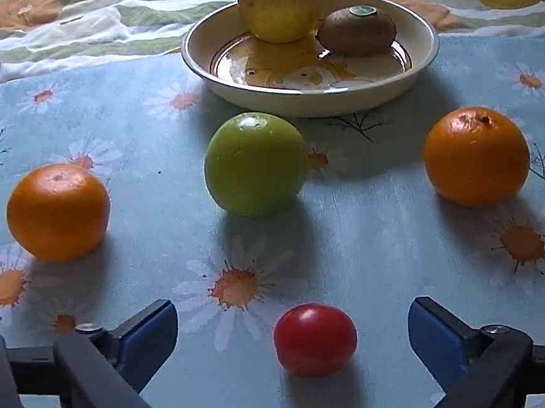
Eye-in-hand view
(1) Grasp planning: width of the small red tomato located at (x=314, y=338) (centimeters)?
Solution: 3.4cm
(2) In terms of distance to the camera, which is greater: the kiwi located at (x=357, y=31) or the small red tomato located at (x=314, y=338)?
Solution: The kiwi
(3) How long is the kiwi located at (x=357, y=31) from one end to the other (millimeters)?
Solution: 64mm
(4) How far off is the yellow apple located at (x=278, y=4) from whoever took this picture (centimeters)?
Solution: 35.3cm
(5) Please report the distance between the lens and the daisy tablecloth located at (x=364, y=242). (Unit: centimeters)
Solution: 24.2cm
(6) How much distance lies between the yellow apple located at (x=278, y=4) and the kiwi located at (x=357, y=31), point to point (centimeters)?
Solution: 6.6cm
